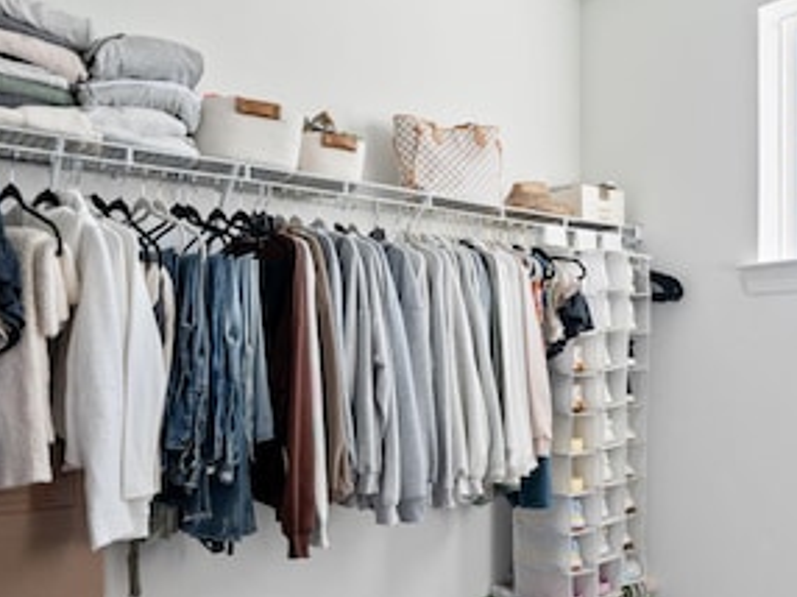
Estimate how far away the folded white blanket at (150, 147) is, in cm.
200.5
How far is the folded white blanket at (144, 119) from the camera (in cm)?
197.9
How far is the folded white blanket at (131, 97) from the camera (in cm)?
201.0
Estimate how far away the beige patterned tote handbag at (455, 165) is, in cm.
260.7
